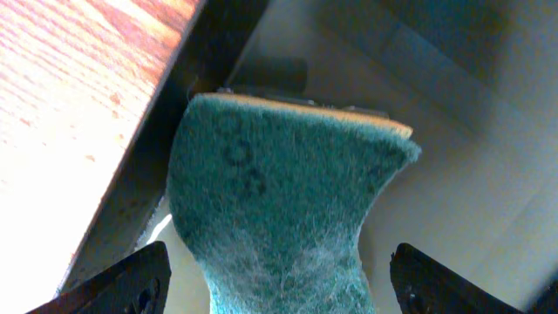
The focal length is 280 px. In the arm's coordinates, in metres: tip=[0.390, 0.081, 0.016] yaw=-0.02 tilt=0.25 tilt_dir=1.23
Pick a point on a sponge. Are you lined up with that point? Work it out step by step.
Sponge: pixel (283, 167)
Where the gripper would land: (278, 258)
Gap right in the image ≈ 0.000 m
Gap up in the image ≈ 0.034 m
Image right, in the arm's axes = (cos(yaw), sin(yaw)) = (cos(-0.02), sin(-0.02)) = (1.000, -0.020)
Image up, in the arm's axes = (-sin(yaw), cos(yaw)) = (0.020, 1.000)
Move = gap right × image right + gap up × image up = 0.000 × (1.000, -0.020) + 0.034 × (0.020, 1.000) = (0.001, 0.034) m
Goal = tip + move = (0.390, 0.081) + (0.001, 0.034) = (0.391, 0.115) m
Length of the move = √(0.001² + 0.034²) = 0.034 m
Lined up (within 0.02 m)? 0.034 ≥ 0.02, so no
